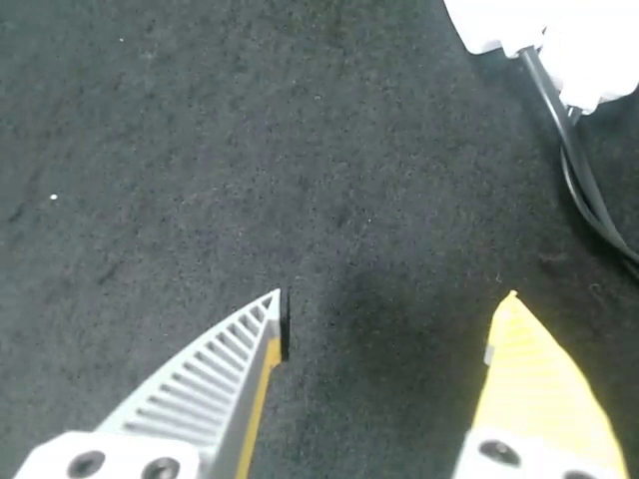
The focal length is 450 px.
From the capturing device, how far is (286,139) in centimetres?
16.0

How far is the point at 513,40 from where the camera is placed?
14.4 cm

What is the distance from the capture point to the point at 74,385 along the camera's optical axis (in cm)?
15.6

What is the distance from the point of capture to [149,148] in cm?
16.2

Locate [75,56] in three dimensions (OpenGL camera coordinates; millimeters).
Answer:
(-85, 65, -166)

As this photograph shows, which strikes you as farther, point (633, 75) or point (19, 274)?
point (19, 274)

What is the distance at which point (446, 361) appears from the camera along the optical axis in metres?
0.151

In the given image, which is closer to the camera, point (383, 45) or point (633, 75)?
point (633, 75)

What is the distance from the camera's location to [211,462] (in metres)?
0.073

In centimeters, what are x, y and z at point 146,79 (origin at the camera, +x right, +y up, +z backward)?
(-5.9, 5.6, -16.4)

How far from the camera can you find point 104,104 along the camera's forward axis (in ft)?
0.539

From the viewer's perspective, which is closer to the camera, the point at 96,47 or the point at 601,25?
the point at 601,25

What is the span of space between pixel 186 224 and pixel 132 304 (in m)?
0.033

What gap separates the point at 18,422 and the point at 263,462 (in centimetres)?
8.5

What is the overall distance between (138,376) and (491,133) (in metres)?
0.147

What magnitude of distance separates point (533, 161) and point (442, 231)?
3.9cm

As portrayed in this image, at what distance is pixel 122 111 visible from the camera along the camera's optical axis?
0.164m

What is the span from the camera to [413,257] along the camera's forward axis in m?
0.155

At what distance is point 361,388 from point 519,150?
3.82 inches

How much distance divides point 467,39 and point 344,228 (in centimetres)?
7.5

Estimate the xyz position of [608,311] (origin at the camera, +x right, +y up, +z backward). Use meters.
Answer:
(0.099, -0.026, -0.150)
